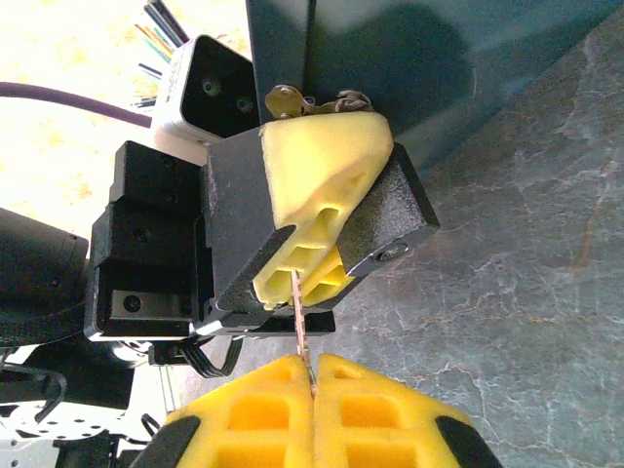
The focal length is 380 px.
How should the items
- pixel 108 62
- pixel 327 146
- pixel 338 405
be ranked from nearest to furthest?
1. pixel 338 405
2. pixel 327 146
3. pixel 108 62

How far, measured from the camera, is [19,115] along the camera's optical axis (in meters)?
0.608

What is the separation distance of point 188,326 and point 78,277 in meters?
0.075

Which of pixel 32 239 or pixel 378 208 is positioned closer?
pixel 378 208

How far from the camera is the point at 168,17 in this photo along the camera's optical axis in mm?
458

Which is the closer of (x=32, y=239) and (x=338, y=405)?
(x=338, y=405)

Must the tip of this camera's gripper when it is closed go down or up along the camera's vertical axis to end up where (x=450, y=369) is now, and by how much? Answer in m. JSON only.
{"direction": "down", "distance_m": 0.021}

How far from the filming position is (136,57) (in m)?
0.670

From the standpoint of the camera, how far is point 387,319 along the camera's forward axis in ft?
0.647

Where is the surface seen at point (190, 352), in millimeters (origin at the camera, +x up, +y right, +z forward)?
(-55, -56, 171)

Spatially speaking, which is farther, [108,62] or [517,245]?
[108,62]

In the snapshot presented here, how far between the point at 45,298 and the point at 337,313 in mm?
152

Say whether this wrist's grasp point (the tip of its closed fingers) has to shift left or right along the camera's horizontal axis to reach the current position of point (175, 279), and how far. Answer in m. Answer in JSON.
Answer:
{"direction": "left", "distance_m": 0.051}

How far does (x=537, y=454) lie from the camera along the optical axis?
0.119 meters

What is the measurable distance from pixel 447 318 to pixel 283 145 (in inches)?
4.19

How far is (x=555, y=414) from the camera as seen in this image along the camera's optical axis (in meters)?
0.118

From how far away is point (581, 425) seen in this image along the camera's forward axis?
0.364 feet

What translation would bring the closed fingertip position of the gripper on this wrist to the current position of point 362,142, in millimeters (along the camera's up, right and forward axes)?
(59, 12, 9)

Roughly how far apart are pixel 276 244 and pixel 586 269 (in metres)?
0.098

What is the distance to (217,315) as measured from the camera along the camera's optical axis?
0.122 meters

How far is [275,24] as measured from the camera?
0.088 meters

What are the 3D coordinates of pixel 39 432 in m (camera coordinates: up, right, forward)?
(-0.118, -0.162, 0.221)

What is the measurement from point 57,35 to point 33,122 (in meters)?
0.147

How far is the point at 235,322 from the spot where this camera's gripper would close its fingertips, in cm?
4.6

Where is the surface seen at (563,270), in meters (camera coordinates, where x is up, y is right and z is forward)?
(-0.013, 0.082, 0.126)

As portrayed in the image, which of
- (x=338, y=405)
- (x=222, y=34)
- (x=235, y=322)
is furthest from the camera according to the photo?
(x=222, y=34)

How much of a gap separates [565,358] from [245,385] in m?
0.103
